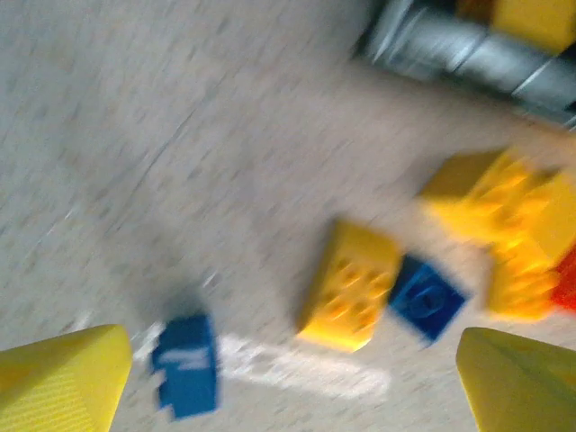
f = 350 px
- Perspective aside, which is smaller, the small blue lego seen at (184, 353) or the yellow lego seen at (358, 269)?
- The small blue lego.
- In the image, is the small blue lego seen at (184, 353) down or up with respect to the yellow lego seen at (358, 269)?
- Down.
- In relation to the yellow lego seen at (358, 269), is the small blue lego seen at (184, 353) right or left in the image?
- Left.
